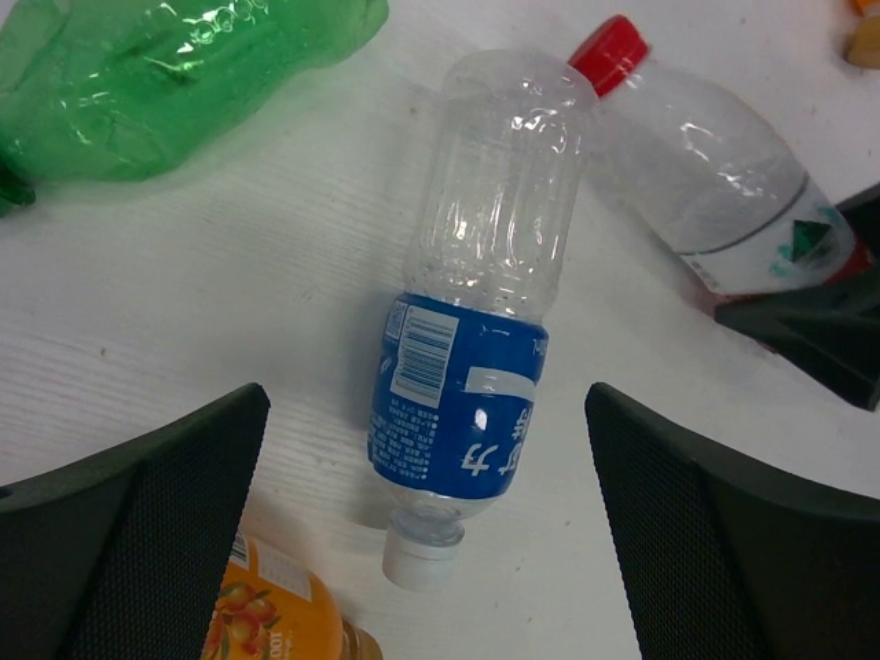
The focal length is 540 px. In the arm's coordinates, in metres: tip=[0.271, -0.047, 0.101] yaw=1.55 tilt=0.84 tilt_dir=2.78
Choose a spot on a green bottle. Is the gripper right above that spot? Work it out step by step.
Green bottle: at (117, 88)
Spot straight below the gripper: (351, 377)
Error right in the image ≈ -0.080 m
Error up in the image ≈ 0.096 m
Image right, in the arm's axes = (cos(yaw), sin(yaw)) = (cos(1.55), sin(1.55)) = (0.021, 1.000)
Image up, in the arm's axes = (-sin(yaw), cos(yaw)) = (-1.000, 0.021)
Move = error right × image right + error up × image up = -0.080 × (0.021, 1.000) + 0.096 × (-1.000, 0.021) = (-0.098, -0.078) m
Goal = tip + move = (0.271, -0.047) + (-0.098, -0.078) = (0.173, -0.125) m
Length of the move = √((-0.098)² + (-0.078)²) = 0.125 m
Lined up (within 0.02 m)? 0.125 ≥ 0.02, so no
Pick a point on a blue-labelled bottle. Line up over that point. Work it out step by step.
Blue-labelled bottle: at (465, 337)
Spot straight below the gripper: (351, 377)
Error right in the image ≈ 0.029 m
Error up in the image ≈ 0.021 m
Image right, in the arm's axes = (cos(yaw), sin(yaw)) = (cos(1.55), sin(1.55)) = (0.021, 1.000)
Image up, in the arm's axes = (-sin(yaw), cos(yaw)) = (-1.000, 0.021)
Move = error right × image right + error up × image up = 0.029 × (0.021, 1.000) + 0.021 × (-1.000, 0.021) = (-0.020, 0.029) m
Goal = tip + move = (0.271, -0.047) + (-0.020, 0.029) = (0.251, -0.018) m
Length of the move = √((-0.020)² + 0.029²) = 0.035 m
Lined up already (within 0.02 m)? 0.035 ≥ 0.02, so no
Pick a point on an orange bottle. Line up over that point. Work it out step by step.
Orange bottle: at (277, 612)
Spot straight below the gripper: (351, 377)
Error right in the image ≈ -0.037 m
Error up in the image ≈ -0.071 m
Image right, in the arm's axes = (cos(yaw), sin(yaw)) = (cos(1.55), sin(1.55)) = (0.021, 1.000)
Image up, in the arm's axes = (-sin(yaw), cos(yaw)) = (-1.000, 0.021)
Move = error right × image right + error up × image up = -0.037 × (0.021, 1.000) + (-0.071) × (-1.000, 0.021) = (0.070, -0.038) m
Goal = tip + move = (0.271, -0.047) + (0.070, -0.038) = (0.341, -0.085) m
Length of the move = √(0.070² + (-0.038)²) = 0.080 m
Lined up already (within 0.02 m)? 0.080 ≥ 0.02, so no
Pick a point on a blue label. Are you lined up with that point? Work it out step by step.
Blue label: at (459, 370)
Spot straight below the gripper: (351, 377)
Error right in the image ≈ 0.027 m
Error up in the image ≈ 0.010 m
Image right, in the arm's axes = (cos(yaw), sin(yaw)) = (cos(1.55), sin(1.55)) = (0.021, 1.000)
Image up, in the arm's axes = (-sin(yaw), cos(yaw)) = (-1.000, 0.021)
Move = error right × image right + error up × image up = 0.027 × (0.021, 1.000) + 0.010 × (-1.000, 0.021) = (-0.009, 0.027) m
Goal = tip + move = (0.271, -0.047) + (-0.009, 0.027) = (0.262, -0.020) m
Length of the move = √((-0.009)² + 0.027²) = 0.028 m
Lined up (within 0.02 m)? 0.028 ≥ 0.02, so no
